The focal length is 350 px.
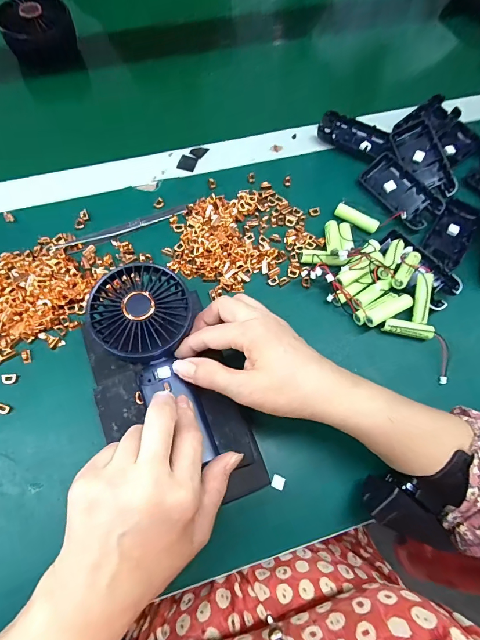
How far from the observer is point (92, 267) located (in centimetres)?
36.1

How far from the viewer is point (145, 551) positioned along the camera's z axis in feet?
0.61

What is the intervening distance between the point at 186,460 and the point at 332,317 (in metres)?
0.23

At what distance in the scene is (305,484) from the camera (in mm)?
300

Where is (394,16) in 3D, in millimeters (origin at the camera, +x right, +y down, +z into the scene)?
(573, -1119, 1422)

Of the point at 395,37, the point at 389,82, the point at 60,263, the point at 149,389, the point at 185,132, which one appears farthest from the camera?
the point at 389,82

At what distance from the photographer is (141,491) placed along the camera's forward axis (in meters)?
0.18

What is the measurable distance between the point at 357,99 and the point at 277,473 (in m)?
2.02

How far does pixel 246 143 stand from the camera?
18.20 inches

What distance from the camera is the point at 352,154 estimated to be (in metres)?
0.46

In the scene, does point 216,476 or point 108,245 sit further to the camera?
point 108,245

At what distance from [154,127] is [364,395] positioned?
107.4 cm

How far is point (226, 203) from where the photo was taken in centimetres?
40.5

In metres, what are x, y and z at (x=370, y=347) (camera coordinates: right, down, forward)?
(0.135, 0.030, 0.368)

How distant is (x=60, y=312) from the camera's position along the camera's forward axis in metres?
0.34

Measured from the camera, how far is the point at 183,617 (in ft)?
0.92

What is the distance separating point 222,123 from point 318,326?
968 millimetres

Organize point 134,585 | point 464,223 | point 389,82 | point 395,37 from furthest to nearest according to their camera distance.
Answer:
point 389,82, point 395,37, point 464,223, point 134,585

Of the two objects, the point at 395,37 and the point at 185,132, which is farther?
the point at 395,37

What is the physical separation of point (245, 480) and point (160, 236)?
263mm

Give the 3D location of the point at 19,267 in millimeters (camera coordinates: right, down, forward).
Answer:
(-221, -52, 349)

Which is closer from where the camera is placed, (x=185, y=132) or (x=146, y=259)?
(x=146, y=259)

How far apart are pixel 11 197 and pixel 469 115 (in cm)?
76.6
